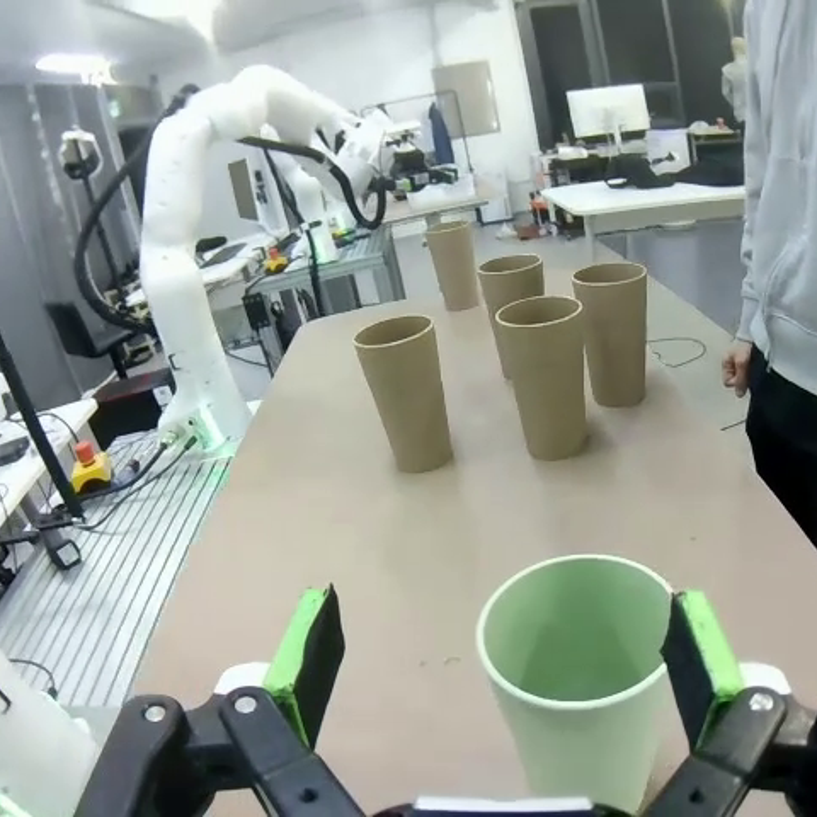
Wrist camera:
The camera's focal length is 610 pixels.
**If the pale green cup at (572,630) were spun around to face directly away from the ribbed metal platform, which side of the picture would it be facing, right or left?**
right

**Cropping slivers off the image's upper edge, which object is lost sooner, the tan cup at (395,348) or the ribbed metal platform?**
the tan cup

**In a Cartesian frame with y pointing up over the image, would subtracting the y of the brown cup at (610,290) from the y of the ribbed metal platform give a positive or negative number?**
negative

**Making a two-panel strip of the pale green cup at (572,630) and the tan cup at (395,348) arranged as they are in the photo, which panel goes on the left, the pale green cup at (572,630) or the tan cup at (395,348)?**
the tan cup

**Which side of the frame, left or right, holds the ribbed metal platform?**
left

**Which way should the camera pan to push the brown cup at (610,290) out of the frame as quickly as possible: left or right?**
left

